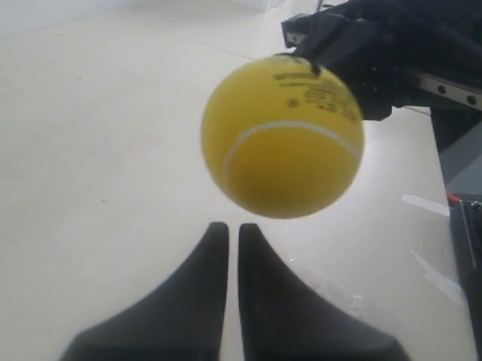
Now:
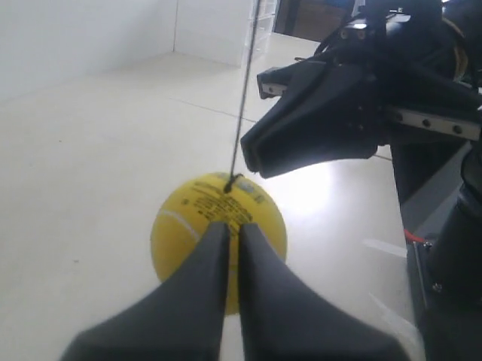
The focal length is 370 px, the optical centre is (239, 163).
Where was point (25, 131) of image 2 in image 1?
[42, 67]
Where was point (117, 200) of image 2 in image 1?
[141, 143]
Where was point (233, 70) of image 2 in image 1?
[257, 14]
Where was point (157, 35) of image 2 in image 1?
out of view
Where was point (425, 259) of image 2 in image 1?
[473, 218]
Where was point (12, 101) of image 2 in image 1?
[26, 37]
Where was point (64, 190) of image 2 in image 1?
[86, 130]
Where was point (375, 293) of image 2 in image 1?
[417, 251]
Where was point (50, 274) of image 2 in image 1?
[76, 214]
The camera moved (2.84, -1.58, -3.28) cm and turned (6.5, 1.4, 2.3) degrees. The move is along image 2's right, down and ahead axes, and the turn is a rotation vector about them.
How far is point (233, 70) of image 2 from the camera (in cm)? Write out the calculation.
Match in image 1: (257, 14)
Lens distortion: small
Without the rotation = (257, 14) rotated by (-6.5, -1.4, -2.3) degrees = (242, 61)
Parallax in x = 242 - 233 = 9 px, too small to triangulate
Depth ~ 113.5 cm
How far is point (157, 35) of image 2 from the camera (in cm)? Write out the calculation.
Match in image 1: out of view, so can't triangulate
Depth ~ 111.2 cm
